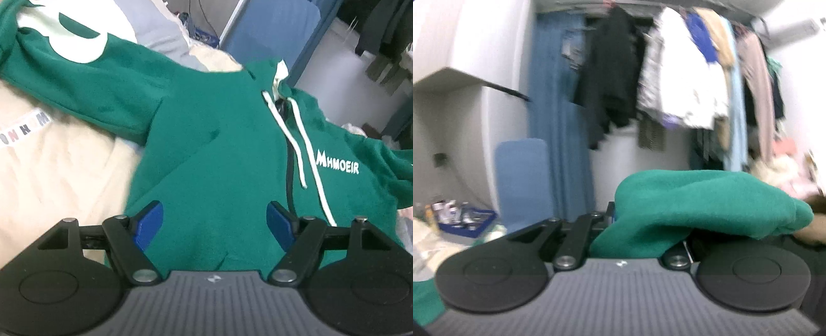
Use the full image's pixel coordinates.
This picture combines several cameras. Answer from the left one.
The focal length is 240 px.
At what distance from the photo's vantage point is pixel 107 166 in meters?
0.275

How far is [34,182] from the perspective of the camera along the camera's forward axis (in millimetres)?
212

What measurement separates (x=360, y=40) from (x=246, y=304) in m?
1.564

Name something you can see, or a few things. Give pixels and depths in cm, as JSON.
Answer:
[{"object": "bed", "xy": [42, 179], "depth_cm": 22.0}, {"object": "green hoodie", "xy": [215, 148], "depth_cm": 30.0}, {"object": "blue panel", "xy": [275, 25], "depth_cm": 115.8}]

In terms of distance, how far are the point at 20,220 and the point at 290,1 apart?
1495 mm

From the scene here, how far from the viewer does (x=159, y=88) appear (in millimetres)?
374

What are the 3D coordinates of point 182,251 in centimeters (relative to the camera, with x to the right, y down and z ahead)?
(-2.3, 8.1, 21.9)

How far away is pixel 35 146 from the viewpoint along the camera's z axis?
9.44 inches

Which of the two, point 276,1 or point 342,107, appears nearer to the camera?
point 276,1

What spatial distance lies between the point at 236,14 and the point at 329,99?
61.02 inches

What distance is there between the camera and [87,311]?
0.045 metres

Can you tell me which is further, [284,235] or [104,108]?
[104,108]

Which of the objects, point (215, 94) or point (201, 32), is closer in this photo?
point (215, 94)

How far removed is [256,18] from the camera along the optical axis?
45.81 inches

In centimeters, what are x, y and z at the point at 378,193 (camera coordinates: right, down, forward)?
(38.9, 6.6, 43.5)

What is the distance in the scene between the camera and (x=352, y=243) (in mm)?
70

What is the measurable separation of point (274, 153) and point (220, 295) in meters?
0.361

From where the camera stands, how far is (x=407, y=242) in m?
0.402
